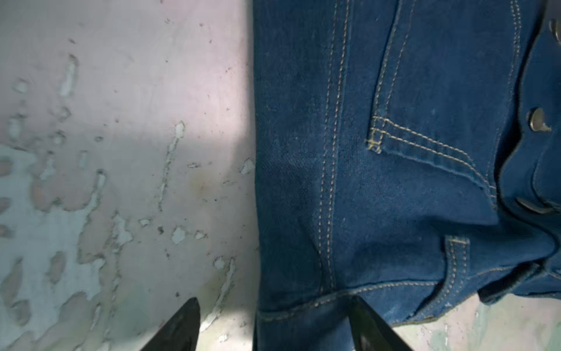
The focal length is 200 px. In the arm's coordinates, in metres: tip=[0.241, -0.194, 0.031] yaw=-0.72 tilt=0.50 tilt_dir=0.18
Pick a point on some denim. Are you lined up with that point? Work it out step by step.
Denim: at (402, 152)
Where the gripper would land: (266, 273)
Error right in the picture ≈ 0.070 m
Error up in the picture ≈ 0.064 m
Picture right, in the arm's axes = (cos(yaw), sin(yaw)) = (cos(-0.72), sin(-0.72)) = (0.752, -0.659)
Picture up, in the arm's axes = (-sin(yaw), cos(yaw)) = (0.659, 0.752)
Move = error right × picture right + error up × picture up = 0.070 × (0.752, -0.659) + 0.064 × (0.659, 0.752) = (0.095, 0.002) m
Goal = tip + move = (0.241, -0.194) + (0.095, 0.002) = (0.336, -0.192) m
Length of the move = √(0.095² + 0.002²) = 0.095 m
Lined up (within 0.02 m)? 0.095 ≥ 0.02, so no
